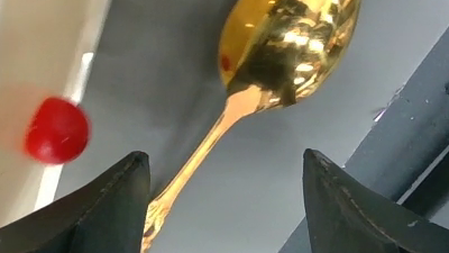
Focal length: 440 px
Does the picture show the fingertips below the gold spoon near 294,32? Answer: Yes.
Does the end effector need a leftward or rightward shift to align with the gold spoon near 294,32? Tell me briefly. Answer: I'd say right.
